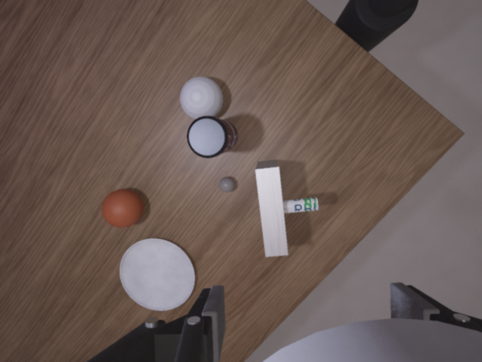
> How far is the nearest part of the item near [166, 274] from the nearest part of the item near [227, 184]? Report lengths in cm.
13 cm
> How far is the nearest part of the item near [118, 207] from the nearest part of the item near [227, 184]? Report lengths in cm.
14 cm
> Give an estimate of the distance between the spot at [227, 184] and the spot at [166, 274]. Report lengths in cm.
22 cm
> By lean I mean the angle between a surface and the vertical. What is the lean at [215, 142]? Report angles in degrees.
90°
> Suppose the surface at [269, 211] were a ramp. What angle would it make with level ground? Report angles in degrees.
0°
